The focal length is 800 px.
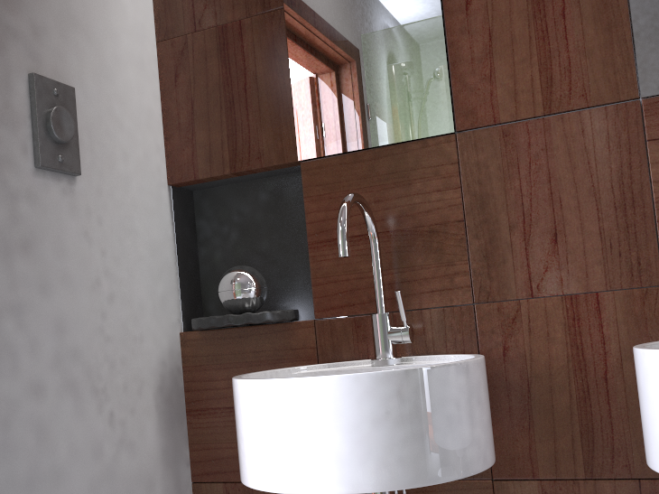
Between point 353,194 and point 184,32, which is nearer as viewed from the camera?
point 353,194

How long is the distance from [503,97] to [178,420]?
35.7 inches

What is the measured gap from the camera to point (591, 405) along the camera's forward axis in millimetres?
1385

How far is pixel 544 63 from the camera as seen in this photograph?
4.75 feet

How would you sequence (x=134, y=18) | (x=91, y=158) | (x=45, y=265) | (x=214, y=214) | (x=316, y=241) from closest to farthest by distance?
1. (x=45, y=265)
2. (x=91, y=158)
3. (x=316, y=241)
4. (x=134, y=18)
5. (x=214, y=214)

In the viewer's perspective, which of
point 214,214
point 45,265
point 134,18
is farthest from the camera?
point 214,214

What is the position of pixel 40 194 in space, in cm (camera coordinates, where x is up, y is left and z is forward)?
(9, 49, 134)

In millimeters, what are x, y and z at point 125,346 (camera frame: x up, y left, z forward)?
(-190, 389, 1510)

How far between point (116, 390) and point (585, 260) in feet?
2.87

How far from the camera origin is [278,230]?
1.75m

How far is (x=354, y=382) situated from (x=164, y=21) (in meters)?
1.01

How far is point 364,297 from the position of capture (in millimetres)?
1545

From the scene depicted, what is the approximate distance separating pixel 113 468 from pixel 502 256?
80 centimetres

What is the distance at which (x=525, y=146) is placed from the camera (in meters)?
1.45

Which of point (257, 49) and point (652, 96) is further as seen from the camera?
point (257, 49)

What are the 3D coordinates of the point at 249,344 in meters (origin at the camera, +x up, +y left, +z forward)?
(-0.20, 0.16, 1.63)

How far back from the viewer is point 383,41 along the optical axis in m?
1.56

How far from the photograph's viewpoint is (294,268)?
5.67ft

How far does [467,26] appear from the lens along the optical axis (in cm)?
150

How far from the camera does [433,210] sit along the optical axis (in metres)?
1.51

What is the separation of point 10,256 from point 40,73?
1.12 ft

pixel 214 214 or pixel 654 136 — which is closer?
pixel 654 136

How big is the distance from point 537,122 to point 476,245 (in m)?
0.24
